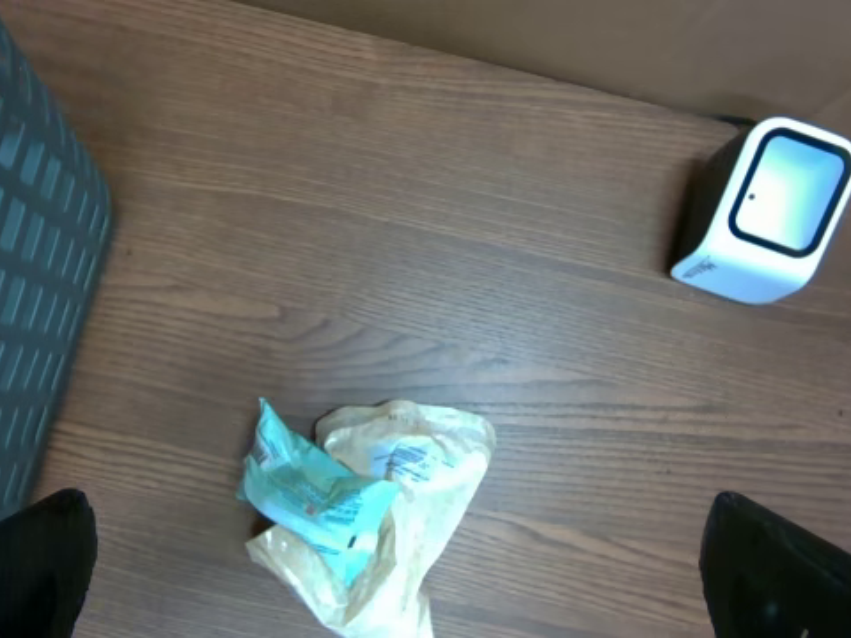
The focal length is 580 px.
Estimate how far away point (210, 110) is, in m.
0.482
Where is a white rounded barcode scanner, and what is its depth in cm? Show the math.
Position in the image: (772, 188)
Opposite edges: (726, 297), (801, 122)
Apparent span = √((801 - 726)² + (297 - 122)²) = 190 px
True span ≈ 13.9 cm
Distance from the camera = focal length · true span / apparent span = 580 · 13.9 / 190 = 42.4 cm
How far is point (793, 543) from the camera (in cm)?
7.3
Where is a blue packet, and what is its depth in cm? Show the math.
Position in the image: (330, 504)
Opposite edges: (248, 455), (376, 538)
Apparent span = √((376 - 248)² + (538 - 455)²) = 153 px
True span ≈ 10.3 cm
Distance from the camera = focal length · true span / apparent span = 580 · 10.3 / 153 = 39.0 cm
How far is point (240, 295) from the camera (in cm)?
46.0
